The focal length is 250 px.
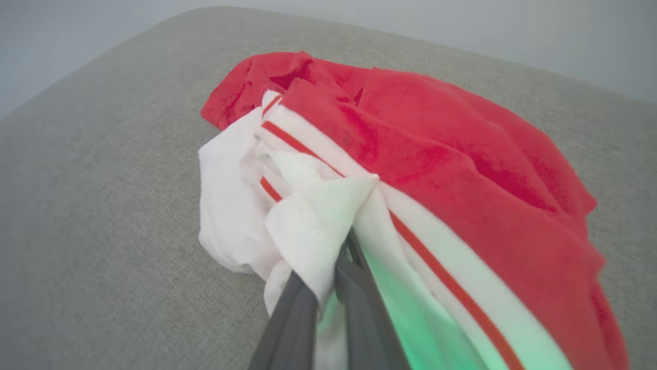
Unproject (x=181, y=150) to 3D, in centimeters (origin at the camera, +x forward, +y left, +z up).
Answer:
(21.1, 12.1, 2.8)

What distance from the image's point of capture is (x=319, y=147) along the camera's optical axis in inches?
4.82

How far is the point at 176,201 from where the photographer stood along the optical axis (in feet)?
0.60

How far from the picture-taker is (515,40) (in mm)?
355

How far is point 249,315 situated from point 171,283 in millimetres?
55

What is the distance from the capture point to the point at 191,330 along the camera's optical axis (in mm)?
135

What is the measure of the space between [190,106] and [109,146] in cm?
8.2

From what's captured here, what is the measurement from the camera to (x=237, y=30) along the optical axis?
0.36 metres

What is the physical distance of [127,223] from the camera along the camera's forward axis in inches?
7.09

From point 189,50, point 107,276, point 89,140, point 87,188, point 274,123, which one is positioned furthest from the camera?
point 189,50

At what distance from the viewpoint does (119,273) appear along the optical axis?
161mm

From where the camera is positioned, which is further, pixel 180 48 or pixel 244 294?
pixel 180 48

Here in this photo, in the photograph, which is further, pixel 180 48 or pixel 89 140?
pixel 180 48

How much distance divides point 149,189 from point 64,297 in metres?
0.09

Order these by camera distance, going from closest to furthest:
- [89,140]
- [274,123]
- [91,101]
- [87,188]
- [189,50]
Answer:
[274,123]
[87,188]
[89,140]
[91,101]
[189,50]

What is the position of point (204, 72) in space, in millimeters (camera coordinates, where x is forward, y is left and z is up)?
(284, 138, 125)

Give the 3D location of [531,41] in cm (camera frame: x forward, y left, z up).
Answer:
(34.5, -28.3, 19.8)

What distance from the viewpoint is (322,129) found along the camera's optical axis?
0.13 m

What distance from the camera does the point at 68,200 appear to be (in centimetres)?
20.5

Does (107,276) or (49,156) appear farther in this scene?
(49,156)

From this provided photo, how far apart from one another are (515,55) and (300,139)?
0.41 m

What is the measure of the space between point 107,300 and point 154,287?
1.33 inches

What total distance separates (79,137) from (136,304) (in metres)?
0.21
